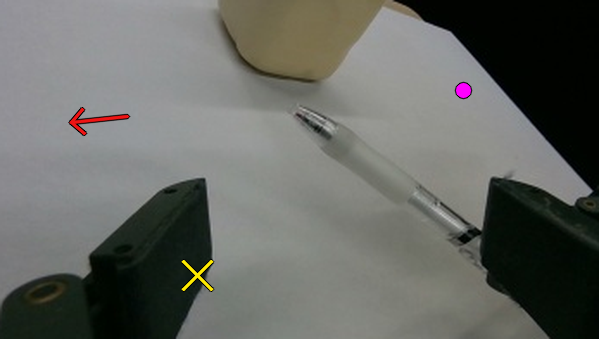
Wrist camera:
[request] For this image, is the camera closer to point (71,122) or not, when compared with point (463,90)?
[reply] Yes.
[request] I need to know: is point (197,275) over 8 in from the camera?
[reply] No.
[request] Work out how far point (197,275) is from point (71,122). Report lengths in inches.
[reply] 4.7 in.
